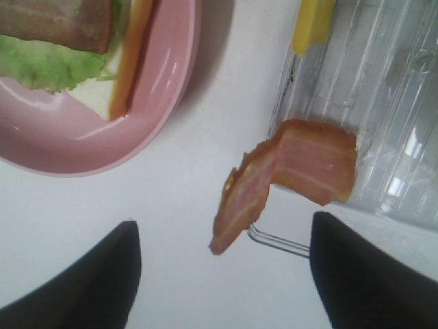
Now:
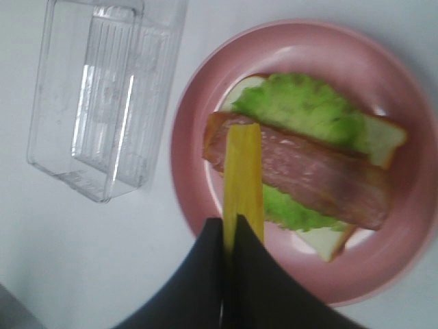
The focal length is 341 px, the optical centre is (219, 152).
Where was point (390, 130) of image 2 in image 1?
out of view
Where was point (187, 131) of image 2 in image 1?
out of view
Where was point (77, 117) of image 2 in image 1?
out of view
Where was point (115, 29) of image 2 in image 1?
out of view
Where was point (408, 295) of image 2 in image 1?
[202, 138]
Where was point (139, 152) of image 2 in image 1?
out of view
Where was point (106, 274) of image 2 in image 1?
out of view
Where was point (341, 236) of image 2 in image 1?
[114, 88]
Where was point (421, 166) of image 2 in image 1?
out of view
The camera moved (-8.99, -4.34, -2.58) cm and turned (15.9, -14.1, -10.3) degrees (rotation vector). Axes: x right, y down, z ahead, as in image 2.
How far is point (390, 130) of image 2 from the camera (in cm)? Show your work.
In image 1: out of view, so can't triangulate
Depth ≈ 21.6 cm
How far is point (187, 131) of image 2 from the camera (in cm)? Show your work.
In image 1: out of view, so can't triangulate
Depth ≈ 30.4 cm
